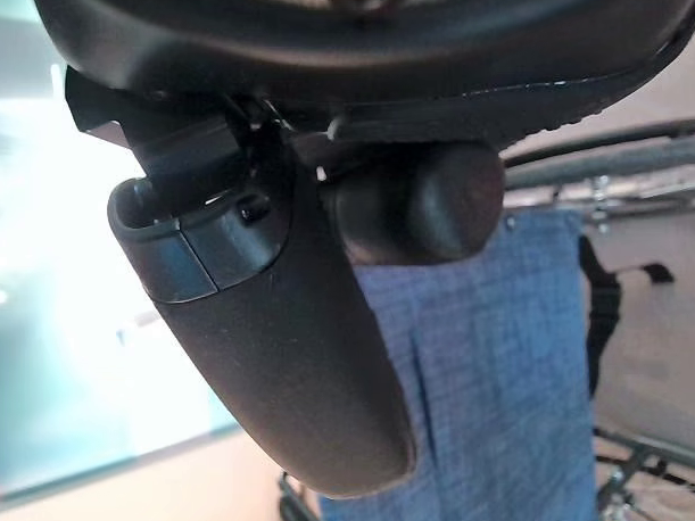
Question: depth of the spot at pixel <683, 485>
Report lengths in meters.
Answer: In camera coordinates, the spot at pixel <683, 485> has a depth of 0.503 m.

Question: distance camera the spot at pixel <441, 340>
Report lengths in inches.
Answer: From the viewpoint of this photo, the spot at pixel <441, 340> is 11.9 in away.

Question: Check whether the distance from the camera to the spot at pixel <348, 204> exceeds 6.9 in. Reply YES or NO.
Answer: NO.

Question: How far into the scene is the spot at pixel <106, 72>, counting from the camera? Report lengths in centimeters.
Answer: The spot at pixel <106, 72> has a depth from the camera of 4.8 cm.

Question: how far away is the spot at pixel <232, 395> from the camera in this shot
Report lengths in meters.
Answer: The camera is separated from the spot at pixel <232, 395> by 0.072 m.

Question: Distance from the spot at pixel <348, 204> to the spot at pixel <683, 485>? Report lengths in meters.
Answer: The actual distance between the spot at pixel <683, 485> and the spot at pixel <348, 204> is close to 0.761 m.

